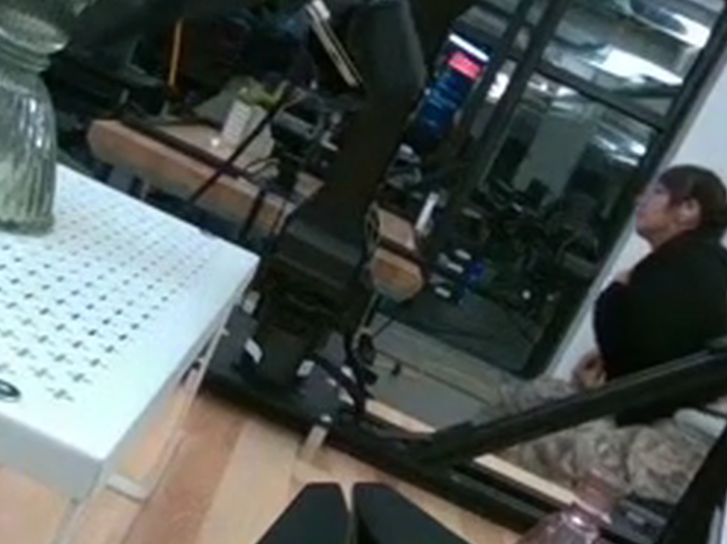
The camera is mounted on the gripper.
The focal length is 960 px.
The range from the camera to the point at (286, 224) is 73.7cm.
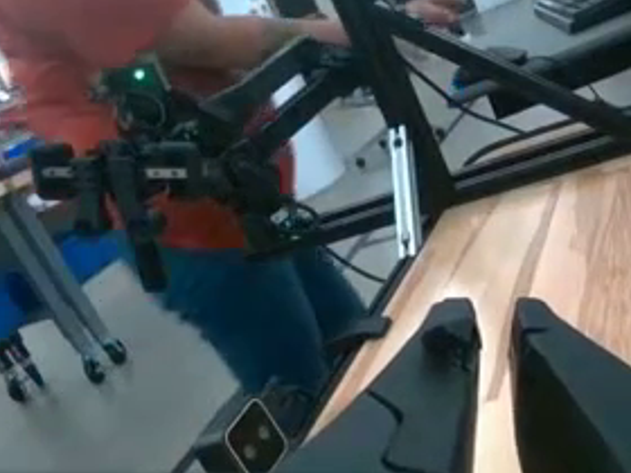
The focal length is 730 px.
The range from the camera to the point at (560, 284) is 54.2cm.
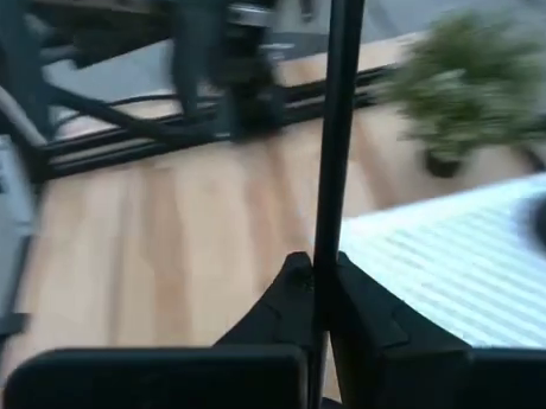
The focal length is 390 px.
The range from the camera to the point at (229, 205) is 57.3cm.
